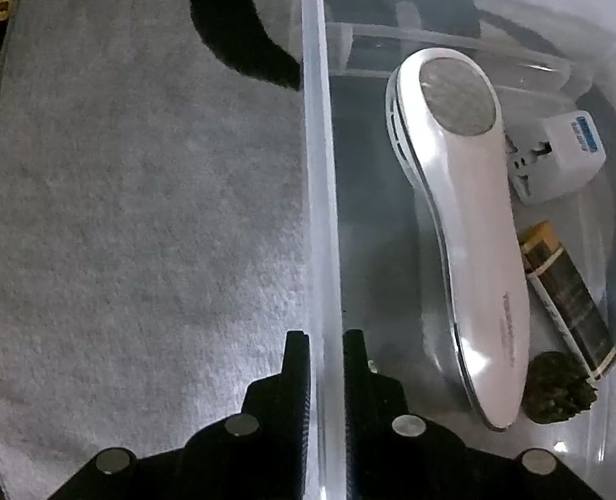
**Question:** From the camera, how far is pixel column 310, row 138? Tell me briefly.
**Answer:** The depth at pixel column 310, row 138 is 9.4 centimetres.

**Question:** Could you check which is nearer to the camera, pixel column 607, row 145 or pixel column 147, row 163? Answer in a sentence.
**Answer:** When pixel column 607, row 145 and pixel column 147, row 163 are compared by distance to the camera, the closer is pixel column 147, row 163.

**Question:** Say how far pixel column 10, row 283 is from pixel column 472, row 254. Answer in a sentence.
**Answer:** Pixel column 10, row 283 and pixel column 472, row 254 are 18.3 centimetres apart.

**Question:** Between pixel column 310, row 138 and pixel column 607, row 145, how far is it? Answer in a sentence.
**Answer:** The 3D distance between pixel column 607, row 145 and pixel column 310, row 138 comes to 19.1 centimetres.

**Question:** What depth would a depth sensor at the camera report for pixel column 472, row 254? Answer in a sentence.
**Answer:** The camera sees pixel column 472, row 254 at a depth of 13.7 centimetres.

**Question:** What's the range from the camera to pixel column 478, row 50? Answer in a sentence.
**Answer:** Measured from the camera, pixel column 478, row 50 is 16.0 centimetres away.

